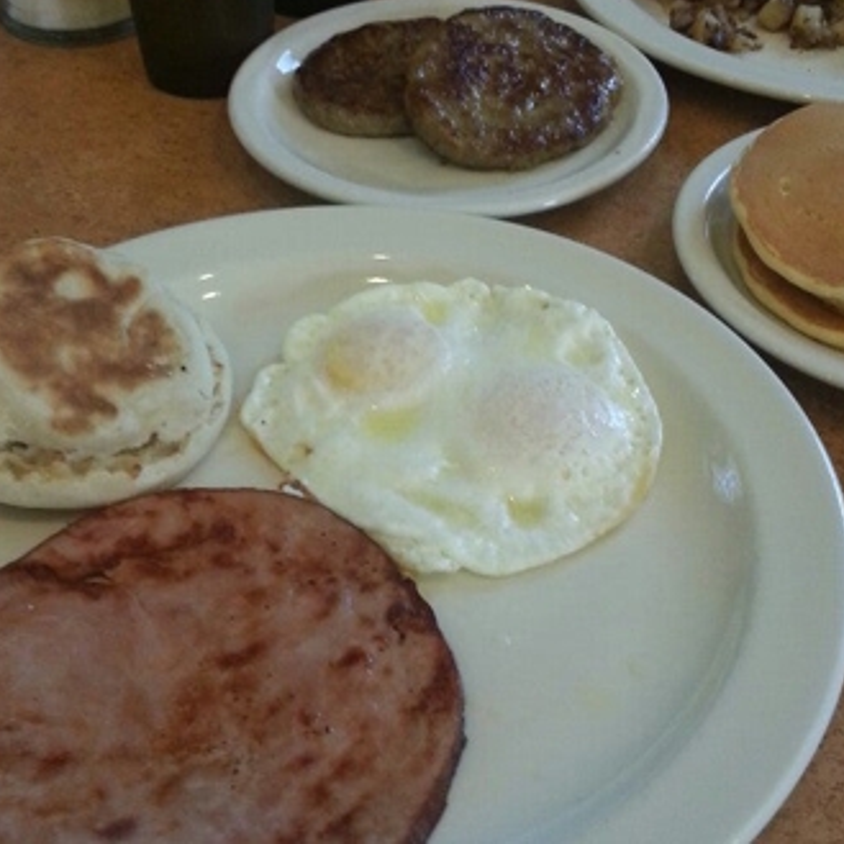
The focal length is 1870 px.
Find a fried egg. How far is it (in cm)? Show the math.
Location: (463, 424)
Edge pixels: (252, 393), (658, 455)
Apparent size = √((658 − 252)² + (455 − 393)²) = 411 px
Actual size ≈ 13.0 cm
Distance = focal length × actual size ÷ apparent size = 1870 × 13.0 ÷ 411 = 59.1 cm
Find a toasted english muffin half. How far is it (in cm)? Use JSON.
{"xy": [70, 380], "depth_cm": 56.4}
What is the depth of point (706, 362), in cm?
61.3
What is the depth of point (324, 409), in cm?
60.0
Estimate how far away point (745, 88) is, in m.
0.762
